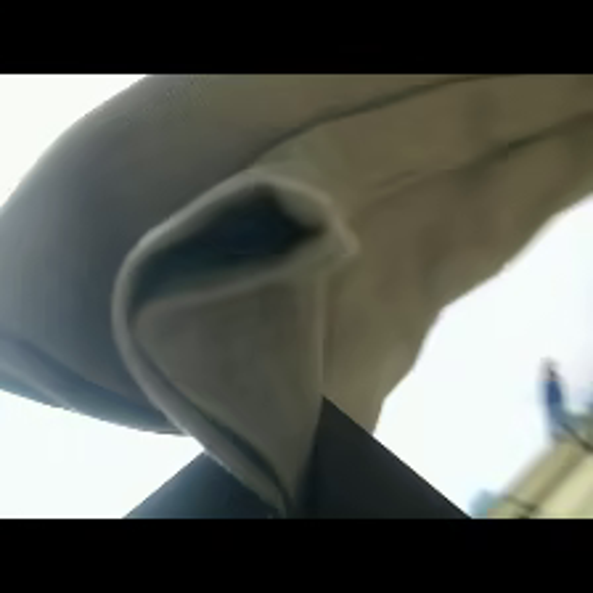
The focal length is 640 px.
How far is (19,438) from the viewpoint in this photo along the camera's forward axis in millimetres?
224

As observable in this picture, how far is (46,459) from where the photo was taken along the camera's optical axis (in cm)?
23.0

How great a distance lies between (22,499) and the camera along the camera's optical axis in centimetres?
22.8

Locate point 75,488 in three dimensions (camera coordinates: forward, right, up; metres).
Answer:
(0.237, -0.075, -0.068)

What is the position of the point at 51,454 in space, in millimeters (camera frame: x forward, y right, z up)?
(231, -82, -53)

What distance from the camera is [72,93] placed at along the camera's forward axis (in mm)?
222

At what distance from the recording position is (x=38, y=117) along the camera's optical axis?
0.217m

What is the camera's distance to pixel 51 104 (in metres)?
0.219

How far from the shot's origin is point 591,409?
1.330ft

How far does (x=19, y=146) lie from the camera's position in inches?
8.45

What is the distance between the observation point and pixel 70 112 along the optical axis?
0.728 ft

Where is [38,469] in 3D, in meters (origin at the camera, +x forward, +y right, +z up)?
(0.230, -0.086, -0.059)
